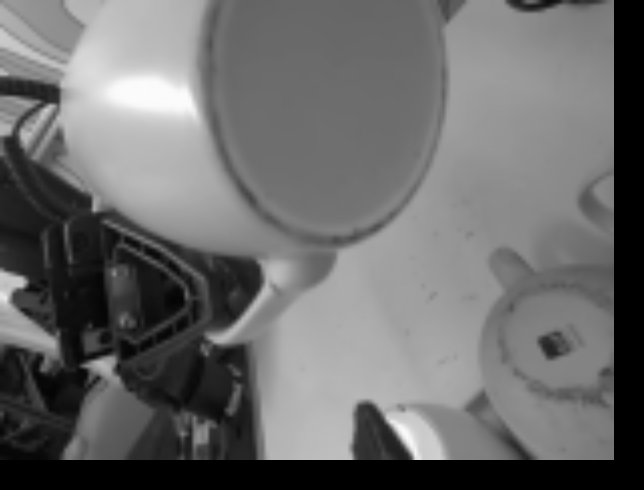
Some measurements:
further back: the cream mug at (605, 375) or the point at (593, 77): point at (593, 77)
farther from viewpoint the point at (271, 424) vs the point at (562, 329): point at (271, 424)
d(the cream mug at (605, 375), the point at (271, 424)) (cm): 34.1
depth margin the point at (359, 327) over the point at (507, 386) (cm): 21.4
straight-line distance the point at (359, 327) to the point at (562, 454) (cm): 23.8
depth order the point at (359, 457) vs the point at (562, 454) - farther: point at (562, 454)
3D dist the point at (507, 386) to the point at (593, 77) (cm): 29.4
